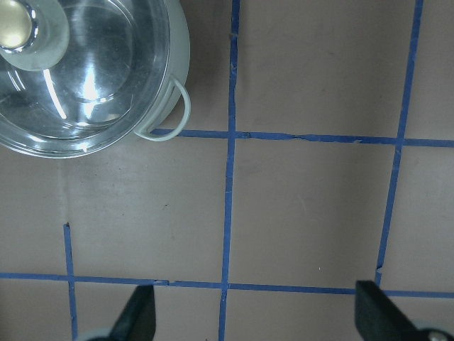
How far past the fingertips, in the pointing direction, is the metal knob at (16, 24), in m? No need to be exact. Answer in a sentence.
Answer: The forward offset of the metal knob at (16, 24) from the gripper's fingertips along the gripper's axis is 0.11 m.
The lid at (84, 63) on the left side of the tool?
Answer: Yes
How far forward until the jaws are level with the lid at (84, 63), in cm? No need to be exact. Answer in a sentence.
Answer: The approach depth from the fingertips to the lid at (84, 63) is about 25 cm.
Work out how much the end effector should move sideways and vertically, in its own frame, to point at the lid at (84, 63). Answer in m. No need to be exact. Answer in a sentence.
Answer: Move the gripper 0.19 m to the left and 0.17 m up.
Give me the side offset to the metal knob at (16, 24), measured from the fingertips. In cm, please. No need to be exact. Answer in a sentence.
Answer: Lining my fingers up with the metal knob at (16, 24) takes a sideways move of 18 cm to the left.
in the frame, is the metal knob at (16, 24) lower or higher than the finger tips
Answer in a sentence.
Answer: In the frame, the metal knob at (16, 24) appears higher than the finger tips.
